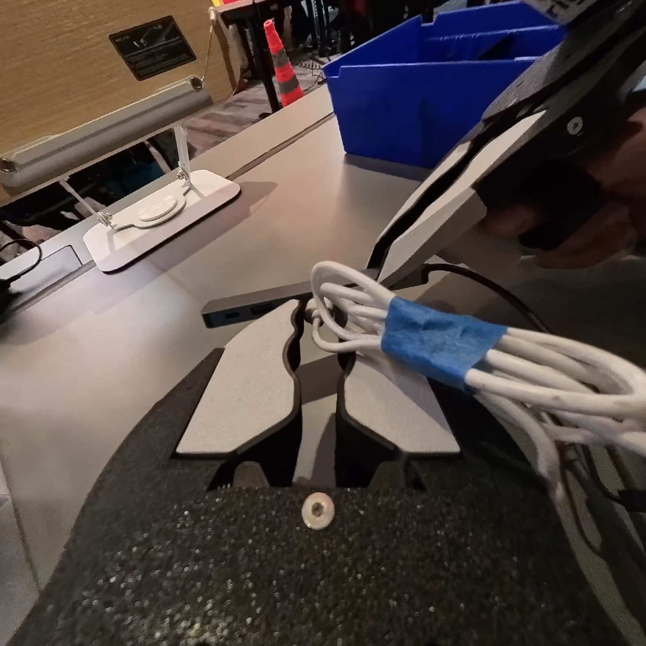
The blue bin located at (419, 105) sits 290 mm from the camera.
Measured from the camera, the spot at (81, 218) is 1462 mm away.
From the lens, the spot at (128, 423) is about 214 mm away.
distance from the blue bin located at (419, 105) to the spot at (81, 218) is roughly 1858 mm
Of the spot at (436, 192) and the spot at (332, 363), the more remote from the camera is the spot at (332, 363).
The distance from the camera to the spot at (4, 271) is 417 mm.
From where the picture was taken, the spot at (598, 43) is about 109 mm away.
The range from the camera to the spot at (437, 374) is 60 mm.
